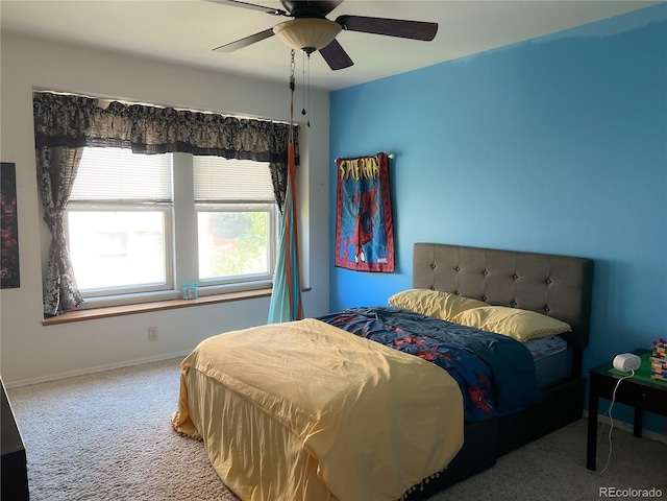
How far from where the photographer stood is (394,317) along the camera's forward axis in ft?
10.8

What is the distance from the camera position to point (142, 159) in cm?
417

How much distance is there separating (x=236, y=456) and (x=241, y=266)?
2.69 m

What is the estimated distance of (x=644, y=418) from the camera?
2859 millimetres

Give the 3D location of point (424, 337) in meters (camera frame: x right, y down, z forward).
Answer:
(0.52, 0.50, 2.80)

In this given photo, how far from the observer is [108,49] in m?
3.58

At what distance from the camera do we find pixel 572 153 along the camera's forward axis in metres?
3.10

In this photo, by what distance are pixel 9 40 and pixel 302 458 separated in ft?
10.9

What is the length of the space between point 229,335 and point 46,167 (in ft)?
6.70

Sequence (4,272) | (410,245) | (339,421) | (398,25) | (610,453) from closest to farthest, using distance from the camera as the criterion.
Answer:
1. (339,421)
2. (398,25)
3. (610,453)
4. (4,272)
5. (410,245)

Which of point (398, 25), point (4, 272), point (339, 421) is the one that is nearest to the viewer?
point (339, 421)

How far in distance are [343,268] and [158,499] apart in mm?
2980

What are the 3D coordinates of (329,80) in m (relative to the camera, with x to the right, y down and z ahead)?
(-0.03, -1.53, 4.43)

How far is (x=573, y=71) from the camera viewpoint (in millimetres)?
3057

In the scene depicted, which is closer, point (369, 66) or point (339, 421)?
point (339, 421)

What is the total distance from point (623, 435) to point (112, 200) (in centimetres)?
401

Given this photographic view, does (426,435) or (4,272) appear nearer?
(426,435)

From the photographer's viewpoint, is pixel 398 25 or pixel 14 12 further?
pixel 14 12

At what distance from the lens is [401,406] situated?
207cm

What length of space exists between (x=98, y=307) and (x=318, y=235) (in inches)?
83.3

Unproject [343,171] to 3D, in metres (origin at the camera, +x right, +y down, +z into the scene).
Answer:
(0.10, -0.76, 4.72)

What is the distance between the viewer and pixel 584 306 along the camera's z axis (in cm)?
299

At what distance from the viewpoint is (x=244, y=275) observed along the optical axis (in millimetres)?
4891
